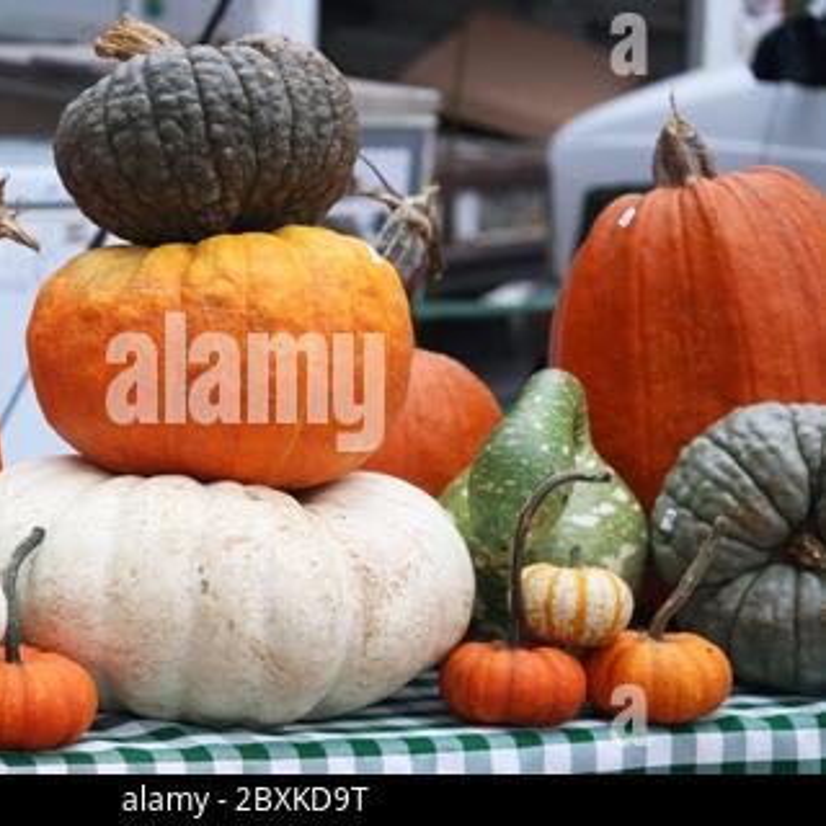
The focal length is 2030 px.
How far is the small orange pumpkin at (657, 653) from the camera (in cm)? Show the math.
Edge pixels: (727, 522), (587, 675)
Real span ≈ 21.7 cm
Span in pixels = sqrt((727 - 587)^2 + (675 - 522)^2) = 207 px
Distance = focal length * real span / span in pixels = 2030 * 21.7 / 207 = 212.8 cm
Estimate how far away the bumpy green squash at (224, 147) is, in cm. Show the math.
Edge pixels: (53, 136), (358, 134)
Real span ≈ 33.4 cm
Span in pixels = sqrt((358 - 53)^2 + (136 - 134)^2) = 305 px
Distance = focal length * real span / span in pixels = 2030 * 33.4 / 305 = 222.3 cm
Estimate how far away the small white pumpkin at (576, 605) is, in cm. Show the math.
Edge pixels: (521, 605), (634, 605)
Real span ≈ 12.0 cm
Span in pixels = 634 - 521 = 113 px
Distance = focal length * real span / span in pixels = 2030 * 12.0 / 113 = 215.6 cm
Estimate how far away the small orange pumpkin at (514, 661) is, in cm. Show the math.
Edge pixels: (551, 476), (523, 726)
Real span ≈ 25.9 cm
Span in pixels = sqrt((551 - 523)^2 + (726 - 476)^2) = 252 px
Distance = focal length * real span / span in pixels = 2030 * 25.9 / 252 = 208.6 cm
